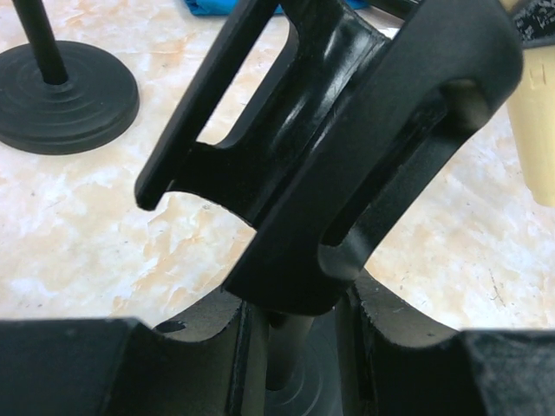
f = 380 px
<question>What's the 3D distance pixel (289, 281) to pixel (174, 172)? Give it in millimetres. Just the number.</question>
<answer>33</answer>
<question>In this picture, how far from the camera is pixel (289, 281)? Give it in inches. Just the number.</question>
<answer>3.2</answer>
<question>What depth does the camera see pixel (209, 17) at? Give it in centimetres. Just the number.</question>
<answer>40.4</answer>
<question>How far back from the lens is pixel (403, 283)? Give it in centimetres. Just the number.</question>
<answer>27.8</answer>
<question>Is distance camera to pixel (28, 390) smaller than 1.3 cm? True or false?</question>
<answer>false</answer>
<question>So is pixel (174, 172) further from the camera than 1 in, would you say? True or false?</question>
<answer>true</answer>
